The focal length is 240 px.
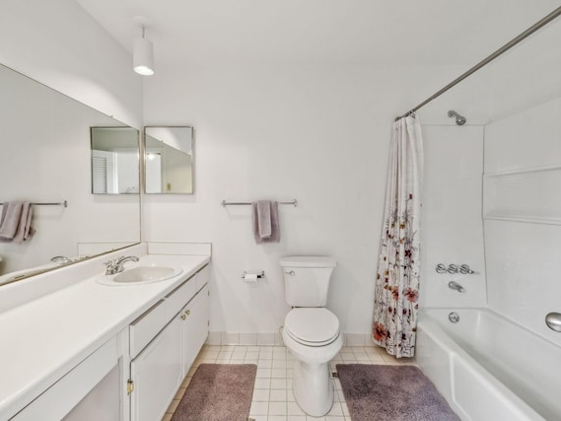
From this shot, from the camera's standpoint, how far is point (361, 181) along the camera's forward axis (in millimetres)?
2012

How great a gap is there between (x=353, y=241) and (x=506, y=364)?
50.5 inches

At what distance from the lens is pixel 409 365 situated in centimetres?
182

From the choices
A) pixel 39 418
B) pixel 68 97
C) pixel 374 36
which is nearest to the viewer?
pixel 39 418

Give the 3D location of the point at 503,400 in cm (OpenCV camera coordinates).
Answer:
(100, 86, 106)

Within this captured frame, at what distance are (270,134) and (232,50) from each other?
672 mm

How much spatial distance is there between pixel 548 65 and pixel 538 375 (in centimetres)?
196

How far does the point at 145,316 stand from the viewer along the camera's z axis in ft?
3.67

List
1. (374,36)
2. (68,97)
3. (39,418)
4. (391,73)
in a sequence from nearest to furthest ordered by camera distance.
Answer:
1. (39,418)
2. (68,97)
3. (374,36)
4. (391,73)

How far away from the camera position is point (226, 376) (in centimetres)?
171

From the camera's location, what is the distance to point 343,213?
2.03 meters

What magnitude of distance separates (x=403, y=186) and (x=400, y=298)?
84 cm

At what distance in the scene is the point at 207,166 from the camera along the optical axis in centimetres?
203

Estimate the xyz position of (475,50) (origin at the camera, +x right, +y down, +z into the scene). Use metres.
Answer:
(1.47, -1.20, 1.78)

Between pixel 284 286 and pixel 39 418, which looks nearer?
pixel 39 418

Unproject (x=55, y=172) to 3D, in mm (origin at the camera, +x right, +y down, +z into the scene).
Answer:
(-1240, -211, 1328)

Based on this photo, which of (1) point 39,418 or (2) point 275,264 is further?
(2) point 275,264

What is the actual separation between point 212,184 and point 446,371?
2096mm

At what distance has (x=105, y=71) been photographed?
5.40 ft

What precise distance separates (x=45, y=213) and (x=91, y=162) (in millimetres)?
444

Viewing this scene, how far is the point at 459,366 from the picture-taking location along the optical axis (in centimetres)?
136

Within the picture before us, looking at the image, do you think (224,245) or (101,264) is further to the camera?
(224,245)

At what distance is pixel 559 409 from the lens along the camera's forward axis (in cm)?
130
